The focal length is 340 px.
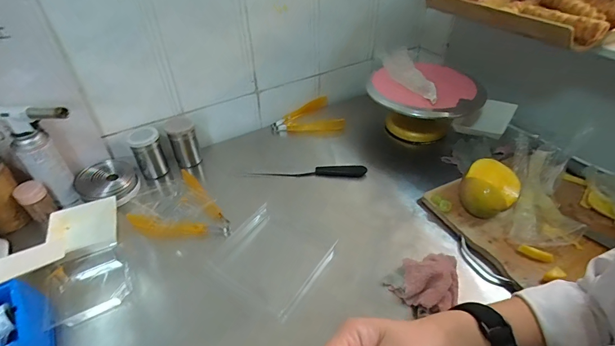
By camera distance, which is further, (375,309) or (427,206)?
(427,206)

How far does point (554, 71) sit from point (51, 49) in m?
1.057

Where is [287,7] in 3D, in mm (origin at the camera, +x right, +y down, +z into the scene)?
(-50, -417, 865)

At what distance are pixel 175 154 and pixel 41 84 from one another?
28.8 cm

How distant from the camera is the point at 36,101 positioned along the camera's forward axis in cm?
67.6

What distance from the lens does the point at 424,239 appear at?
2.214 ft

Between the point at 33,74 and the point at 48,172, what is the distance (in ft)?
0.625

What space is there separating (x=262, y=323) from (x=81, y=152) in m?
0.546

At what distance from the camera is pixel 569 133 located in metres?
0.830

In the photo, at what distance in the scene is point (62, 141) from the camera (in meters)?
0.725

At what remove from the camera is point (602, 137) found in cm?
66.2

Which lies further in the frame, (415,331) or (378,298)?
(378,298)

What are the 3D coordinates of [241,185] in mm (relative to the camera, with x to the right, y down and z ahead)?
(-157, 29, 816)

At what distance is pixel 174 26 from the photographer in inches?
28.46

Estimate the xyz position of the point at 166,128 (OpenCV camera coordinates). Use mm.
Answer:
(-321, -101, 783)

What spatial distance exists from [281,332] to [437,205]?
396 mm

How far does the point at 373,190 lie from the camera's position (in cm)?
77.6

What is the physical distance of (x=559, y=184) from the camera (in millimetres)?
738

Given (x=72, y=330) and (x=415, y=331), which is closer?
(x=415, y=331)

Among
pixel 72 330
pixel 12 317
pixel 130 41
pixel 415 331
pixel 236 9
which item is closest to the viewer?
pixel 415 331

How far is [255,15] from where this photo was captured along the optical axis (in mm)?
809

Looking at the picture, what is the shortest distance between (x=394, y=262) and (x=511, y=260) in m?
0.203

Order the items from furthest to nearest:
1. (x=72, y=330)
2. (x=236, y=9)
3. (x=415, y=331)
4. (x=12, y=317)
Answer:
(x=236, y=9)
(x=72, y=330)
(x=12, y=317)
(x=415, y=331)
